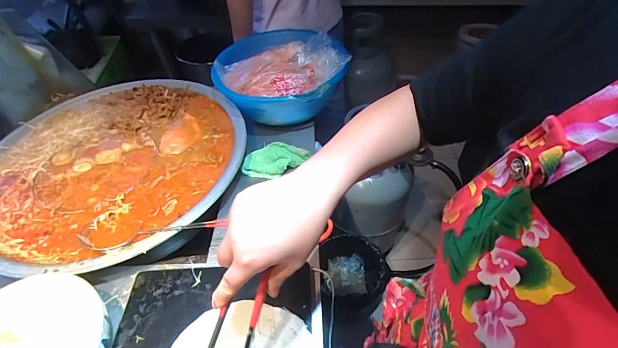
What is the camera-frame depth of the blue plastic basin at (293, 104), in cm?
85.9
